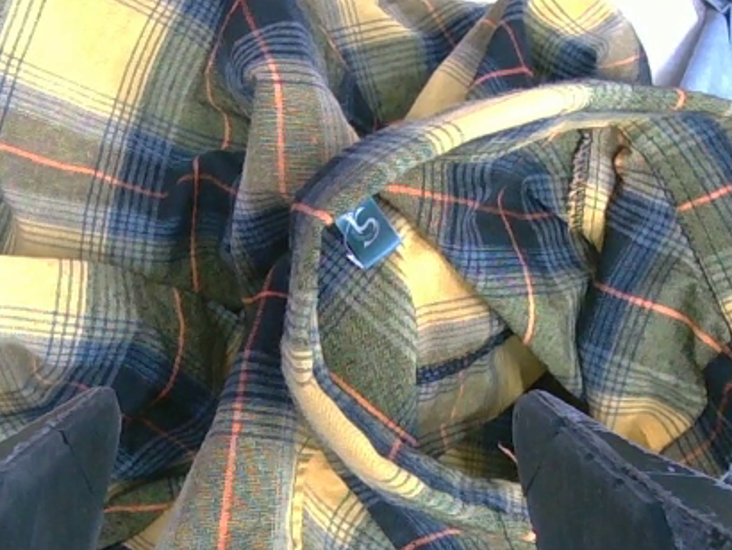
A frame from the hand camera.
Check: the spot at (566, 349) nearer than 70 centimeters to camera?
Options: Yes | No
Yes
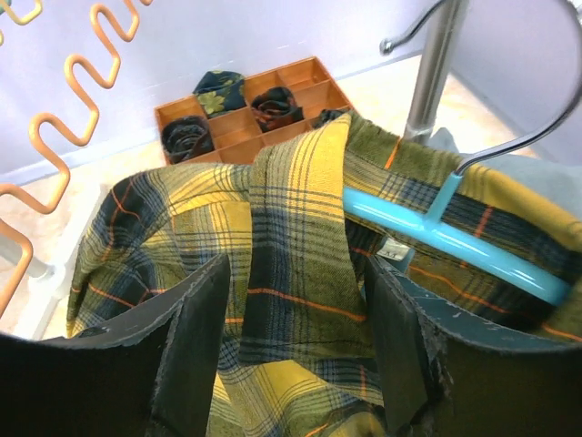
Check: the spot at (203, 58) nearer than 160 centimeters to camera?
Options: No | Yes
Yes
